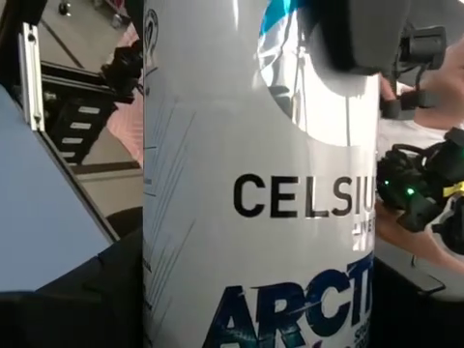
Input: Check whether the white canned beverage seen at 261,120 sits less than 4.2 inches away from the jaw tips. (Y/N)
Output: Y
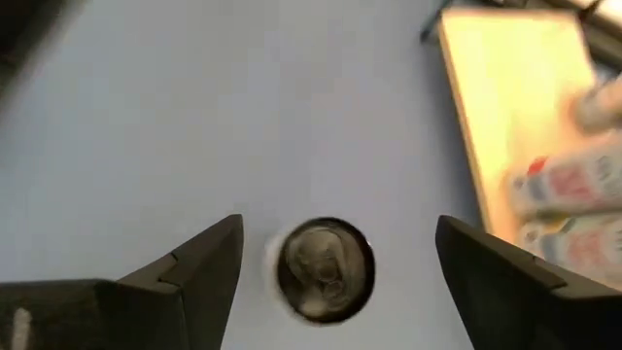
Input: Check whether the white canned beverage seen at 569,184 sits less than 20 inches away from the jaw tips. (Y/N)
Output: Y
